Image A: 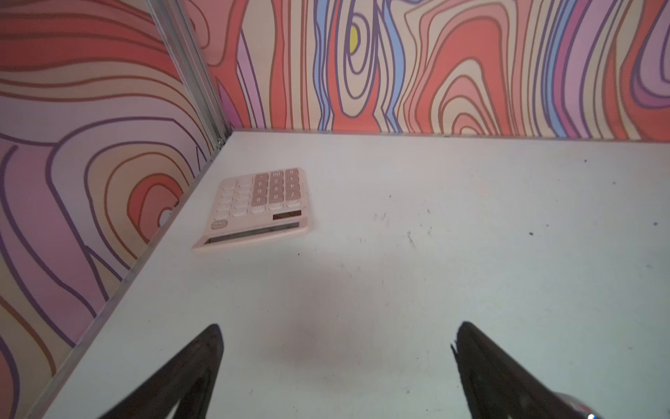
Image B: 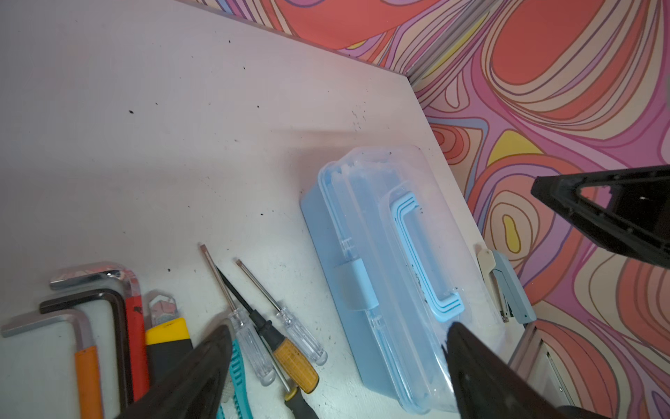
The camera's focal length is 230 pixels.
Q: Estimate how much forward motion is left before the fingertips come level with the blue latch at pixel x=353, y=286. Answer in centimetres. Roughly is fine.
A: 13cm
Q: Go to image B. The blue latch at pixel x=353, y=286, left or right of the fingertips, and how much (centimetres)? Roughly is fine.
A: right: 2cm
